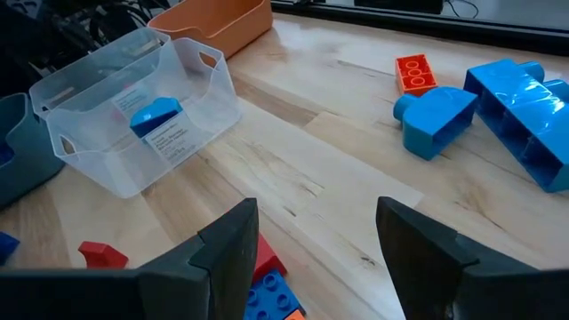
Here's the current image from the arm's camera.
If a robot asked for the rightmost of the red block at (x=101, y=254) and the orange block at (x=413, y=72) picked the red block at (x=101, y=254), did it make a mistake?
yes

Which sideways error, right or left from the camera's view, does the blue block at (x=433, y=115) have when the gripper is the reference?
right

Looking through the wrist camera, on which side of the gripper would you not find the blue block at (x=433, y=115): left or right?
left

If the gripper moves left in the camera's view, relative to the orange block at (x=413, y=72) is it heading away from it or toward it?
away from it

Assuming x increases rightward, does the red block at (x=101, y=254) have a larger x-coordinate than the image's centre pixel?
no

